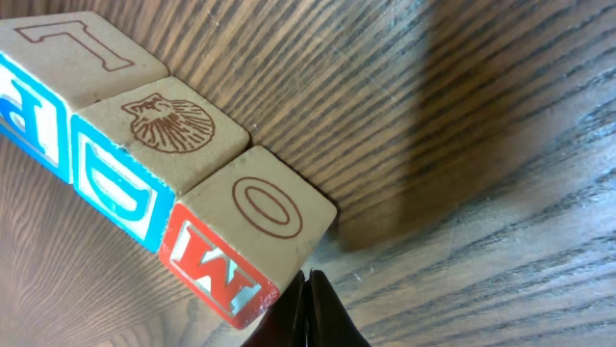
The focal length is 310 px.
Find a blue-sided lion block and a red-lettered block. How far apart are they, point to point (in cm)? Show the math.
Blue-sided lion block: at (155, 139), depth ≈ 7.1 cm
Red-lettered block: at (199, 258), depth ≈ 6.9 cm
Offset in the image plane ≈ 2.9 cm
Depth offset = 7.1 − 6.9 = 0.2 cm
Straight-line distance = √(offset in the image plane² + depth offset²) = √(2.9² + 0.2²) = 2.9 cm
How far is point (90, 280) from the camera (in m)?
0.210
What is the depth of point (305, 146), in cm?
8.4
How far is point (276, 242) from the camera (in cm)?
7.0
